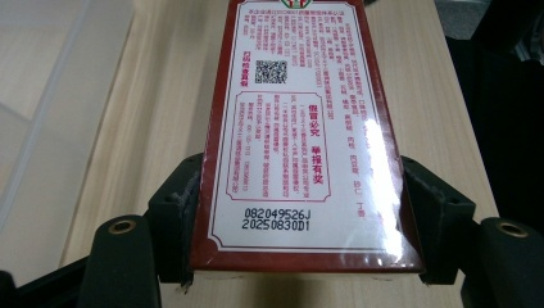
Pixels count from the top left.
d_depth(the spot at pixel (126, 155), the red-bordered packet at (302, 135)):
7.6 centimetres
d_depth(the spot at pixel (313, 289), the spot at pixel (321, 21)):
2.9 centimetres
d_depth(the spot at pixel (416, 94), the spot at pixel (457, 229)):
12.0 centimetres
